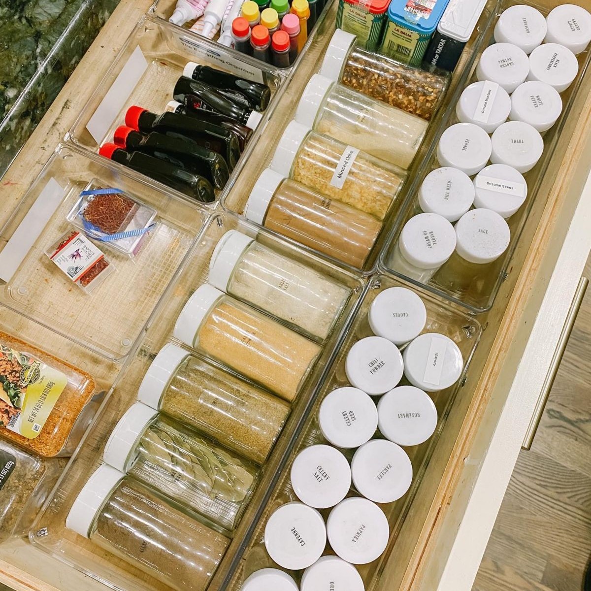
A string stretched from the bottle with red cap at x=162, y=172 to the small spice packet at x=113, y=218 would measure 6 centimeters.
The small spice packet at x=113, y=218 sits 60 centimeters from the camera.
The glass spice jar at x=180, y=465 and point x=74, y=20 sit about 35 centimeters from each other.
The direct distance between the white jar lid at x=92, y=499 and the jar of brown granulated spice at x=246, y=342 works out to 15 centimeters.
